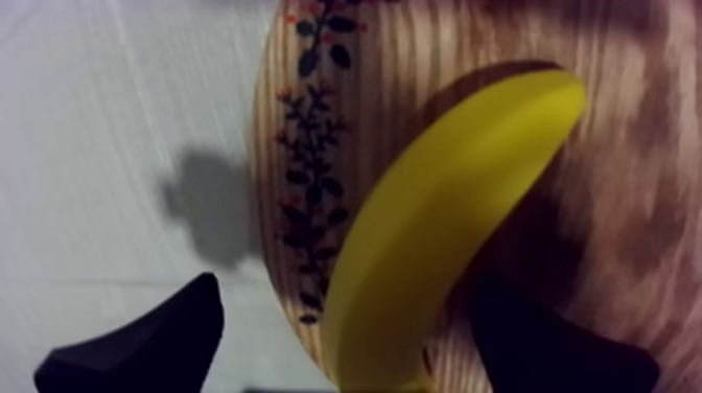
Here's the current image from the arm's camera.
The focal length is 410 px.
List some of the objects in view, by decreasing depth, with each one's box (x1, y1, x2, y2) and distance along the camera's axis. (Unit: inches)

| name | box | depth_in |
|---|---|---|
| round wooden board | [252, 0, 702, 392] | 4.8 |
| yellow banana | [322, 70, 586, 392] | 3.8 |

